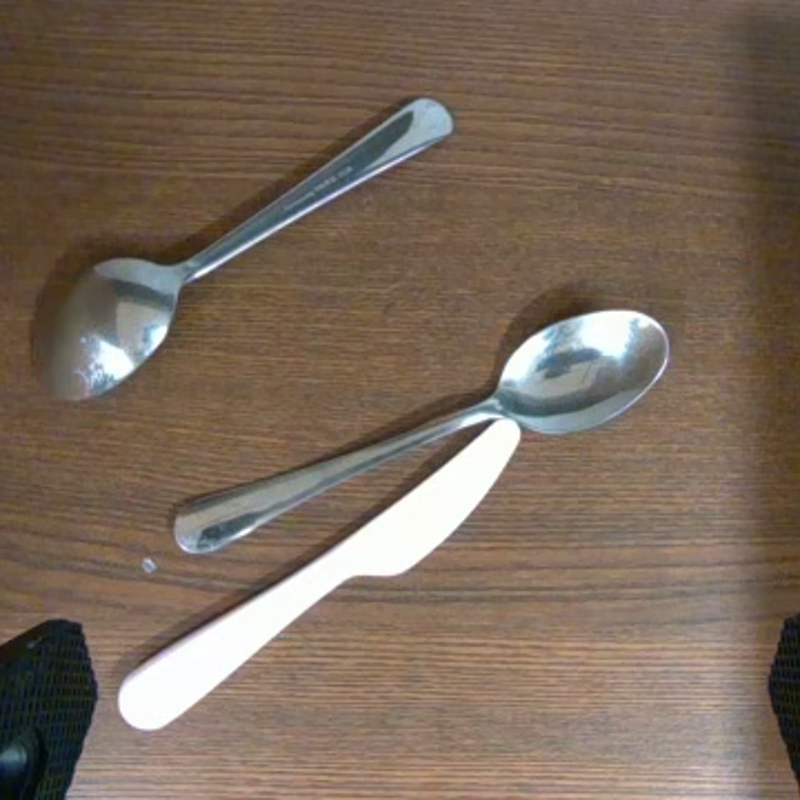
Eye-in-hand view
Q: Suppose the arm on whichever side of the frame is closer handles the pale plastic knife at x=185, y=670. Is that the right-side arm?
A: No.
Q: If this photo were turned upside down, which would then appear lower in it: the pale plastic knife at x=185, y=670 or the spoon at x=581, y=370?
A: The spoon.
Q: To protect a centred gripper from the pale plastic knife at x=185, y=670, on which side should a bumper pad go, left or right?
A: Left.
